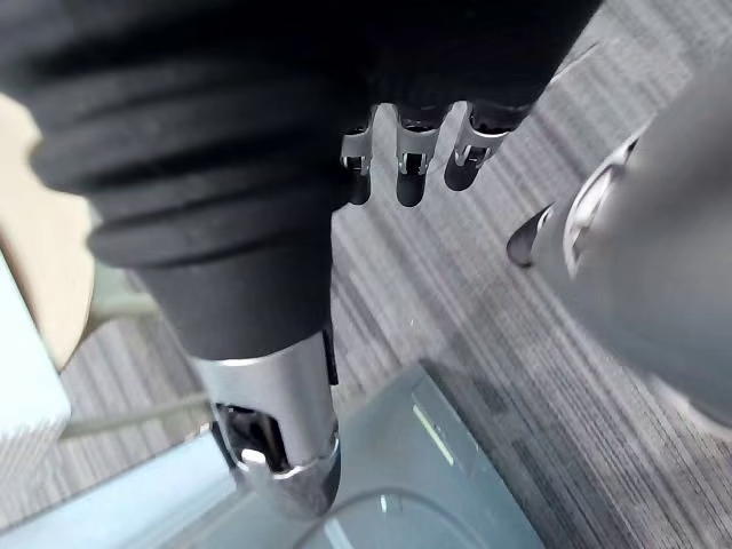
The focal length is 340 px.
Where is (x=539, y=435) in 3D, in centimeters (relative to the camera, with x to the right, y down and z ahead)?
(28.9, 23.3, 54.7)

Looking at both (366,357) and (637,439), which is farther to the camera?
(366,357)

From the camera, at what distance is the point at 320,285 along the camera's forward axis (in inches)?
2.61

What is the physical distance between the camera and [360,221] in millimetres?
664

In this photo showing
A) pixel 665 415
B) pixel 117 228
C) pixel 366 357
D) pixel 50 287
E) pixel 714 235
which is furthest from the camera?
pixel 366 357

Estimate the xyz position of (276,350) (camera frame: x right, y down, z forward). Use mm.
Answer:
(-14, 11, 62)

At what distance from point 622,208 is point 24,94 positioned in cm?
19.5

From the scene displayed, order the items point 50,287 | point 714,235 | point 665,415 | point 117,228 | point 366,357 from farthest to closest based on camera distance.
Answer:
point 366,357 > point 665,415 > point 50,287 > point 714,235 > point 117,228

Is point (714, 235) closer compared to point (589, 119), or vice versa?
point (714, 235)

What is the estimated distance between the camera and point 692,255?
0.12 m

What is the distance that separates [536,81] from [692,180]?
0.09 meters

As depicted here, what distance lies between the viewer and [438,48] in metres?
0.06

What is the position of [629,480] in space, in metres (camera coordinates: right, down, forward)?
(0.400, 0.282, 0.500)

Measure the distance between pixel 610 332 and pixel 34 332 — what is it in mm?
490

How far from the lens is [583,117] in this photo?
0.51 metres

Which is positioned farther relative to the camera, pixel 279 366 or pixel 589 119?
pixel 589 119

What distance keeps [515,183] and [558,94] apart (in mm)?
139

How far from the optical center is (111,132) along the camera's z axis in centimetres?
4.7

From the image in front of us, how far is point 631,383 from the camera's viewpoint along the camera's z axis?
0.49m

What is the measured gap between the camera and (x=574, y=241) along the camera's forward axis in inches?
7.53

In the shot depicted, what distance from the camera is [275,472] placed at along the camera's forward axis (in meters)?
0.07

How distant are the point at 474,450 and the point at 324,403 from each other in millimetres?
536

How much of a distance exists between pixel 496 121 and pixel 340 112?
3.16 inches
